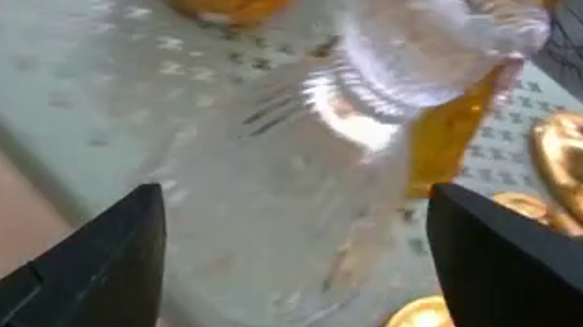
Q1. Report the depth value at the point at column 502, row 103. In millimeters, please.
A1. 277 mm or so.

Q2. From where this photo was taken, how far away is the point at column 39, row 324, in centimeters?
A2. The point at column 39, row 324 sits about 6.0 cm away.

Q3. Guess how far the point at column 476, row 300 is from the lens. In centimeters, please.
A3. I'd estimate 9.4 cm.

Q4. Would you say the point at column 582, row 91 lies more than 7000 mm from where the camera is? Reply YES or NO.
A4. NO

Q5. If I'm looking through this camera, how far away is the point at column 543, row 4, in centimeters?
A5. I'd estimate 17.5 cm.

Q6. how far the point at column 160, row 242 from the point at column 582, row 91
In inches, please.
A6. Around 114.7 in, point to point.

